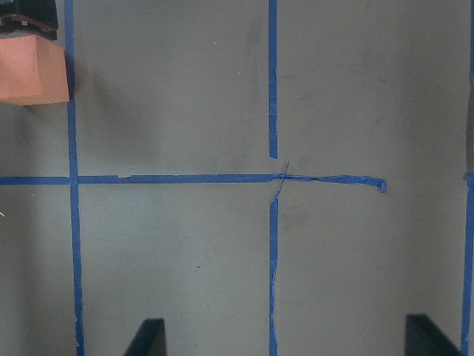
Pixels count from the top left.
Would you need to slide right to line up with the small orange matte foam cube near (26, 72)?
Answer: no
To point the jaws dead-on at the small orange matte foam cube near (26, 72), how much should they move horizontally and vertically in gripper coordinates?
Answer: Shift 25.4 centimetres to the left and 14.8 centimetres up.
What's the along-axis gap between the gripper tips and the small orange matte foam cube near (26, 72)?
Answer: 26.9 centimetres ahead.
